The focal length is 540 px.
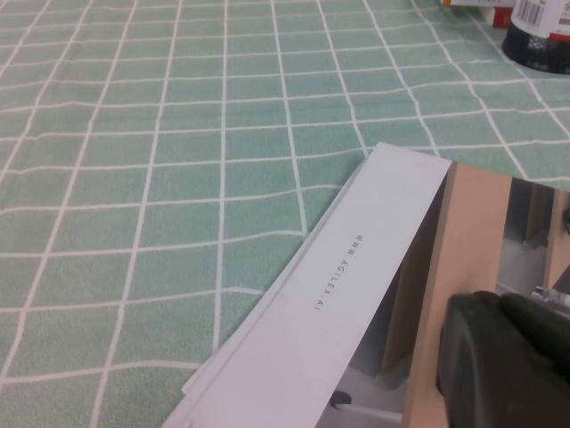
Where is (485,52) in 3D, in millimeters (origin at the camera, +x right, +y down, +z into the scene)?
(184, -151, 486)

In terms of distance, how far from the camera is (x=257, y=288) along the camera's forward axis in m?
0.284

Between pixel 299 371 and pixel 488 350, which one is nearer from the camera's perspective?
pixel 488 350

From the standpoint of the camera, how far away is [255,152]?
14.99 inches

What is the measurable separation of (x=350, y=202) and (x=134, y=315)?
0.442 ft

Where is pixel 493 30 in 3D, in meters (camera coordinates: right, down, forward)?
(0.205, -0.182, 0.520)

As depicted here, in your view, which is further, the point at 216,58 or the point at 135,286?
the point at 216,58

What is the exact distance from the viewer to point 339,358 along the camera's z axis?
0.790ft

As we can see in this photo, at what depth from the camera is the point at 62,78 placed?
471 millimetres

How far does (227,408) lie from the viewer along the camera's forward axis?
226mm

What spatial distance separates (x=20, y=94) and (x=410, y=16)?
0.376 meters

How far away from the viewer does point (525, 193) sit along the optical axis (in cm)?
30.6

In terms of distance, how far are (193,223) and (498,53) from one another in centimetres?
32.7

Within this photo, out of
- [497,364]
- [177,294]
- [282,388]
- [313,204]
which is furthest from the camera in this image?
[313,204]

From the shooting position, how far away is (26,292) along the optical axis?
0.288m

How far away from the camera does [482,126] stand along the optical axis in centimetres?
39.4

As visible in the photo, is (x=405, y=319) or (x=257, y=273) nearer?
(x=405, y=319)

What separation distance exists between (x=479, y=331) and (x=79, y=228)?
0.278 meters

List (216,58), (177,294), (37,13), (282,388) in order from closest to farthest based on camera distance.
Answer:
(282,388)
(177,294)
(216,58)
(37,13)

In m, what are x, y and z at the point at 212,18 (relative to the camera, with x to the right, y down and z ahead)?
(-0.070, -0.211, 0.565)

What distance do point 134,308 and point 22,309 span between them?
5.7cm

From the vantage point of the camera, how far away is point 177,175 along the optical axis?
363 mm

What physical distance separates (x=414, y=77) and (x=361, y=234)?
0.710 ft
